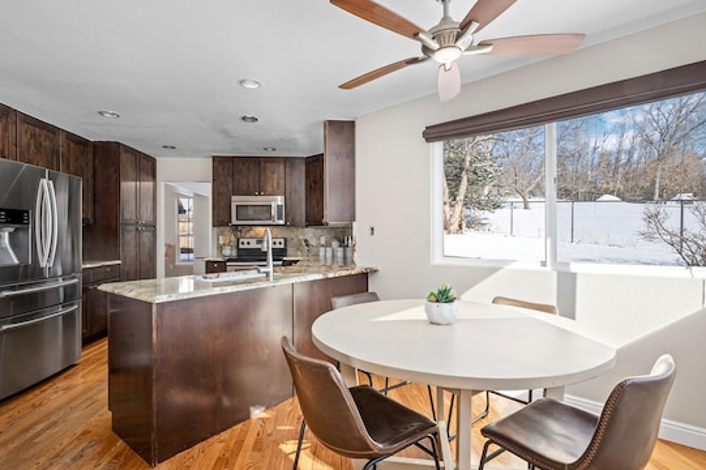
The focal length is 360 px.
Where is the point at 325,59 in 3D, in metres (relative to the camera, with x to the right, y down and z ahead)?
(-0.18, -1.18, 2.43)

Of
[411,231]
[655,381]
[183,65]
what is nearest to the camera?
[655,381]

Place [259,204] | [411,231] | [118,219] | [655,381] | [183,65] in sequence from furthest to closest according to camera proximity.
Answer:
[259,204] > [118,219] > [411,231] > [183,65] > [655,381]

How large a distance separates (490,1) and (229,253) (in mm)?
5047

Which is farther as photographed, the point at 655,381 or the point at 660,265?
the point at 660,265

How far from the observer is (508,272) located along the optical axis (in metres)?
2.68

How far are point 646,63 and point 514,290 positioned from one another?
5.21 feet

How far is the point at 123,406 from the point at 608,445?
7.61 ft

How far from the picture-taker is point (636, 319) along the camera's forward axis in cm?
216

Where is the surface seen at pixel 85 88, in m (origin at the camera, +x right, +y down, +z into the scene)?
(-2.10, -1.16, 2.86)

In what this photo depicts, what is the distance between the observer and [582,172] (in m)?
2.44

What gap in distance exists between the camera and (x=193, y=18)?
196 cm

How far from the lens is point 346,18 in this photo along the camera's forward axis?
1961mm

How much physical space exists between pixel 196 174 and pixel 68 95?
8.52 ft

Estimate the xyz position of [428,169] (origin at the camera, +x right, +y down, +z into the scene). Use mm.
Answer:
(655, -573, 3142)

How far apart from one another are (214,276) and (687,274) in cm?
288

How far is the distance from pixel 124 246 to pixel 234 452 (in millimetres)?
3453

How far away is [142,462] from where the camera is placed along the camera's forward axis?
1.90 metres

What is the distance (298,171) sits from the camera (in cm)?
529

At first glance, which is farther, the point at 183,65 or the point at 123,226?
the point at 123,226

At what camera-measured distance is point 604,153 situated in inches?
92.9

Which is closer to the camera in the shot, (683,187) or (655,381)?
(655,381)

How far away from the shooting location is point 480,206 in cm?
295
